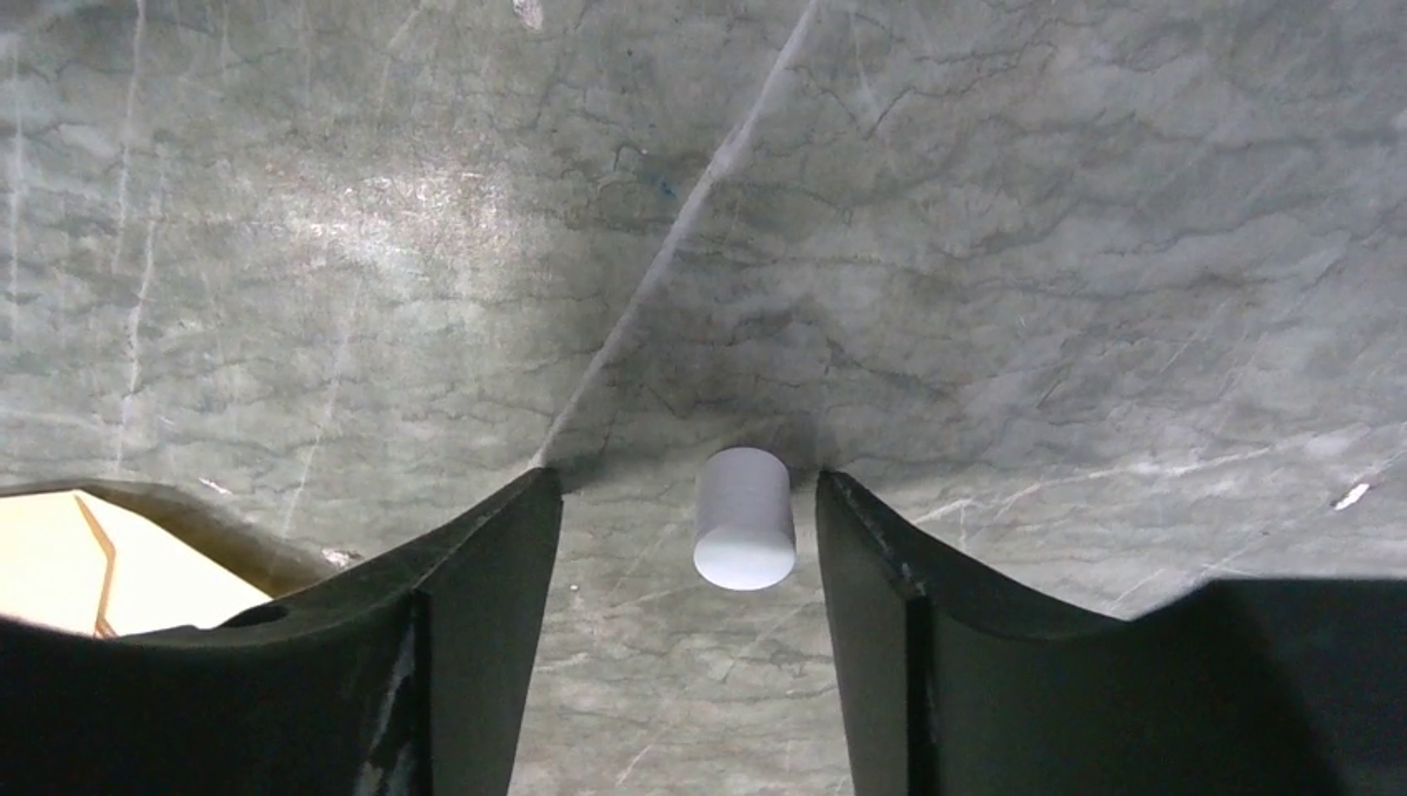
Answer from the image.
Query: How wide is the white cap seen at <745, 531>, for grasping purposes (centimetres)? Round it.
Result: around 2 centimetres
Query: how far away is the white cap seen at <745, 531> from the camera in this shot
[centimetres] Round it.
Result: around 13 centimetres
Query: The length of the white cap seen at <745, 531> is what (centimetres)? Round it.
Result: around 3 centimetres
